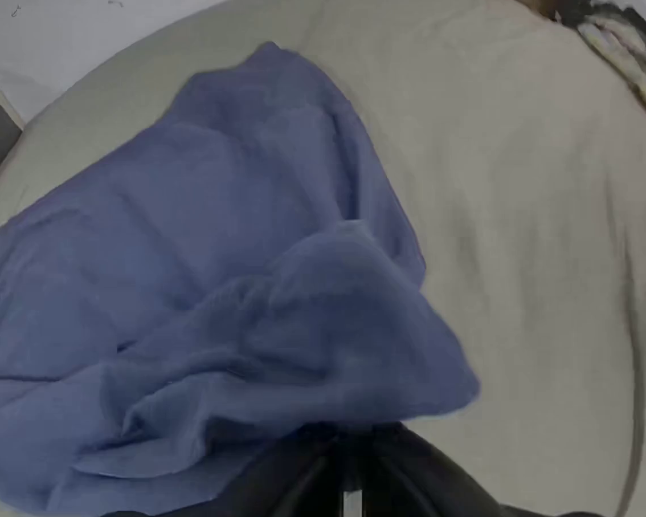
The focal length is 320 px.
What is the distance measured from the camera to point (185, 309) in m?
0.176

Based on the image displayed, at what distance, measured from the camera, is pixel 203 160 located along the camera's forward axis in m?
0.235

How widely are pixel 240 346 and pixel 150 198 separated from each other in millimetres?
145

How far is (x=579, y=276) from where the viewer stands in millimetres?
138

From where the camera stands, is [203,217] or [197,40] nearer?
[203,217]

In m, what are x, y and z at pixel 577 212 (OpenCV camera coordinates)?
(0.156, -0.031, 0.157)

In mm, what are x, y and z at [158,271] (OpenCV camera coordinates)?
(-107, 7, 193)

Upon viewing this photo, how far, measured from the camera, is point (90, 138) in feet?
1.277

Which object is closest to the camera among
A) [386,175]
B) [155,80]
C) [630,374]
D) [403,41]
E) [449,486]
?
[449,486]

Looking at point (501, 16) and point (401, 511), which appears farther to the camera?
point (501, 16)

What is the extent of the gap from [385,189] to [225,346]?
5.14 inches

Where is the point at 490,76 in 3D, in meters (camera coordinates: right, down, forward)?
(0.154, -0.177, 0.249)

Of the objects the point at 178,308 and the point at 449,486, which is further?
the point at 178,308

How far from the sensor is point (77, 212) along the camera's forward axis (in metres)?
0.250

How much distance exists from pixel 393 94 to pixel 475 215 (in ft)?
0.474

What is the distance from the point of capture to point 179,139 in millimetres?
260

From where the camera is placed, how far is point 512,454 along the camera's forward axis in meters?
0.106

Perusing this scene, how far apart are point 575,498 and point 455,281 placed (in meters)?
0.125

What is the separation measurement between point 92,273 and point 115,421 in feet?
0.369

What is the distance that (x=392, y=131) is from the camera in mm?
226

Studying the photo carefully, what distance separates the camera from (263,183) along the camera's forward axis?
0.210 metres

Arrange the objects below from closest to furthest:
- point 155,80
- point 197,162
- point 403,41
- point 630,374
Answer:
point 630,374
point 197,162
point 403,41
point 155,80

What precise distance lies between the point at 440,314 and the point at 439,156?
4.49 inches
